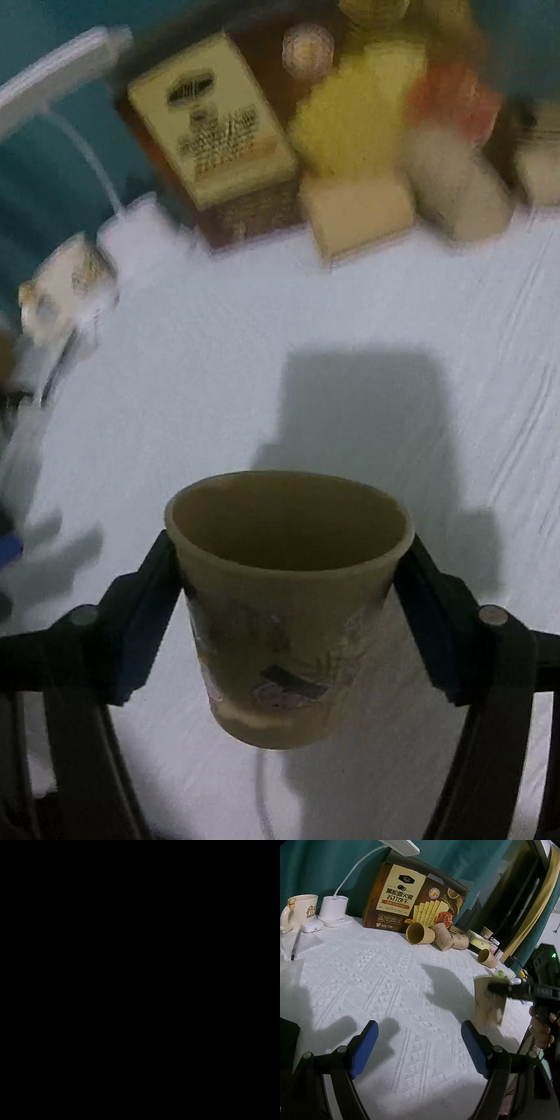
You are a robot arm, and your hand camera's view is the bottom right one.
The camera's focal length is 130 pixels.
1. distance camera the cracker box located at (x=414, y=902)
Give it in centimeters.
37.1 centimeters.
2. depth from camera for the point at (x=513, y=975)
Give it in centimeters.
44.8 centimeters.
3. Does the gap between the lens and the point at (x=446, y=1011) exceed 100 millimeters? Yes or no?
Yes.
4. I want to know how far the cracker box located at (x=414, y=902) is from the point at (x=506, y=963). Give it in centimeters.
64.8 centimeters.
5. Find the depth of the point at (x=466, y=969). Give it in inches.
17.0 inches.
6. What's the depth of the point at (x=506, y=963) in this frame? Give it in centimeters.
68.7 centimeters.
